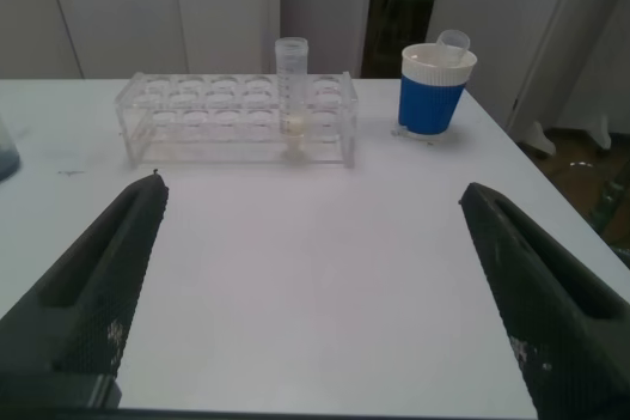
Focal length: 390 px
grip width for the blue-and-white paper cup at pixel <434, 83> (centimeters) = 6.4
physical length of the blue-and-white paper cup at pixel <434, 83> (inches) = 4.0
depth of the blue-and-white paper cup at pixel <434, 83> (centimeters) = 40.7
